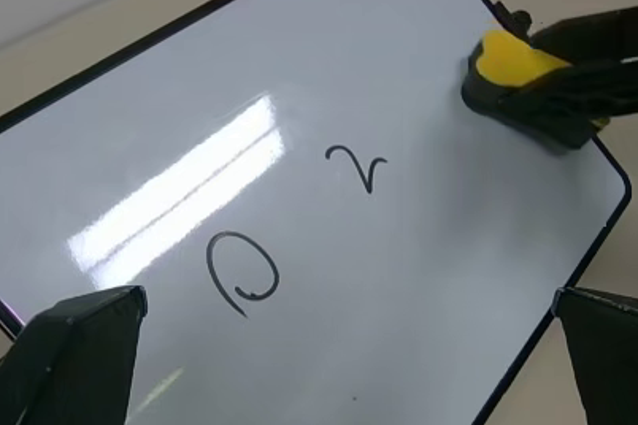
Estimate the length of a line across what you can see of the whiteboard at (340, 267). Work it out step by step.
Actual span: about 19.7 cm
Endpoints: (140, 43), (480, 424)
Apparent span = sqrt((480 - 140)^2 + (424 - 43)^2) = 511 px
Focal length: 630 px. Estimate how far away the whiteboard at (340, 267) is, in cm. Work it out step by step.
Depth = focal length * actual span / apparent span = 630 * 19.7 / 511 = 24.3 cm
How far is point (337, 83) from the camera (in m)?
0.27
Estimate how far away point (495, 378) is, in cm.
25.6
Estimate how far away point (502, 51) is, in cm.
28.7
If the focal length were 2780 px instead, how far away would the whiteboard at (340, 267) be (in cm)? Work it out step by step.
Depth = focal length * actual span / apparent span = 2780 * 19.7 / 511 = 107.2 cm
